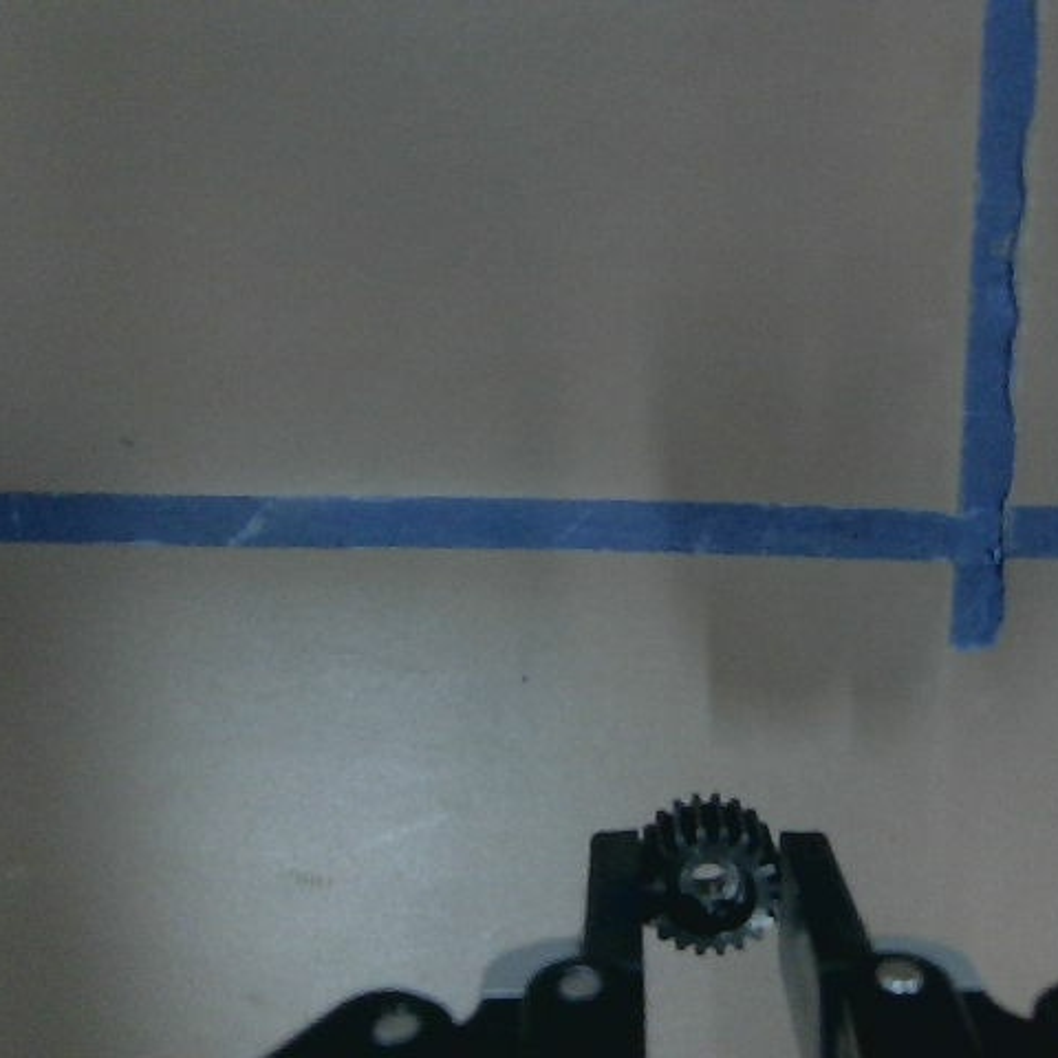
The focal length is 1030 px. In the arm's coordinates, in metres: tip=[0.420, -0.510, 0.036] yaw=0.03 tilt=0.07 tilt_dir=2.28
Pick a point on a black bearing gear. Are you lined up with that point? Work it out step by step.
Black bearing gear: at (704, 878)
Where the gripper would land: (708, 898)
Error right in the picture ≈ -0.001 m
Error up in the picture ≈ 0.004 m
Picture right, in the arm's axes = (cos(yaw), sin(yaw)) = (cos(0.03), sin(0.03)) = (1.000, 0.030)
Picture up, in the arm's axes = (-sin(yaw), cos(yaw)) = (-0.030, 1.000)
Move = error right · picture right + error up · picture up = -0.001 · (1.000, 0.030) + 0.004 · (-0.030, 1.000) = (-0.001, 0.004) m
Goal = tip + move = (0.420, -0.510) + (-0.001, 0.004) = (0.419, -0.506) m
Distance to move = √((-0.001)² + 0.004²) = 0.004 m
Lined up (within 0.02 m)? 0.004 < 0.02, so yes
